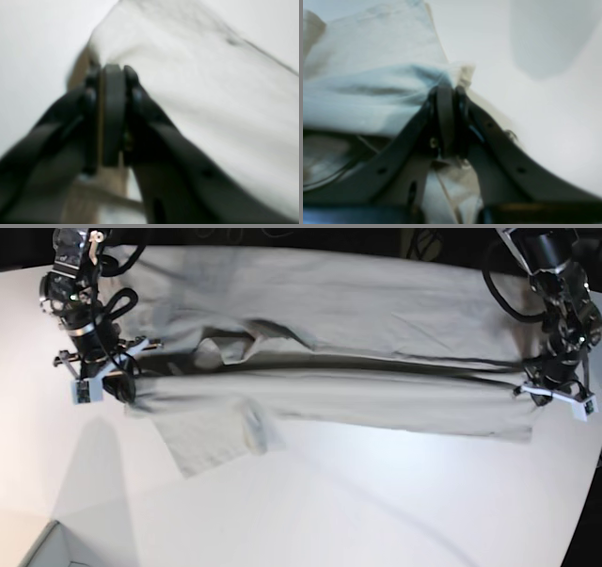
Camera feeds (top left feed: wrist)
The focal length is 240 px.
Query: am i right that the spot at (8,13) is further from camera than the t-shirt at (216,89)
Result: Nope
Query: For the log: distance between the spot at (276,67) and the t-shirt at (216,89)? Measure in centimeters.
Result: 5.4 cm
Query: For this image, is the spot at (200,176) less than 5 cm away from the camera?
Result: Nope
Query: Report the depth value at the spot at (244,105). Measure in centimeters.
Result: 17.6 cm
